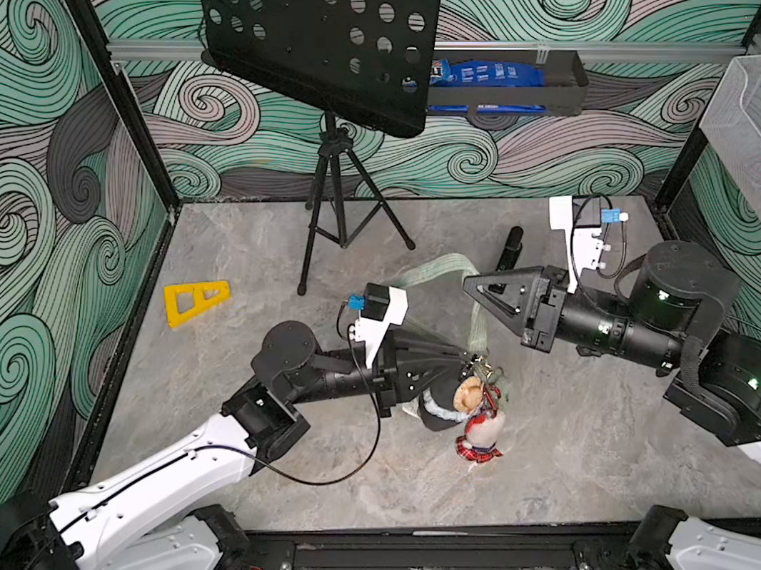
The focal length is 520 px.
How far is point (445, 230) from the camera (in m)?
1.19
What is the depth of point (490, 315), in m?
1.03
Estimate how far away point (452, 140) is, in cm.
114.0
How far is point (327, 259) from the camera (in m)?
1.14
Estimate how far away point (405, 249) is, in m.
1.14
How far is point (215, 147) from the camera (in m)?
1.16
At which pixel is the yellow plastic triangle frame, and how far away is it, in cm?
(188, 301), 103.7 cm
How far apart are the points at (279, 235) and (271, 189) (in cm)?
14.2
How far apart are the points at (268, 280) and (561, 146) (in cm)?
70.5
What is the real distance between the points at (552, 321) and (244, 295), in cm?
74.3
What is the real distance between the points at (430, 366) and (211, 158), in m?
0.81
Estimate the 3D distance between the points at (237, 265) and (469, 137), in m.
0.58
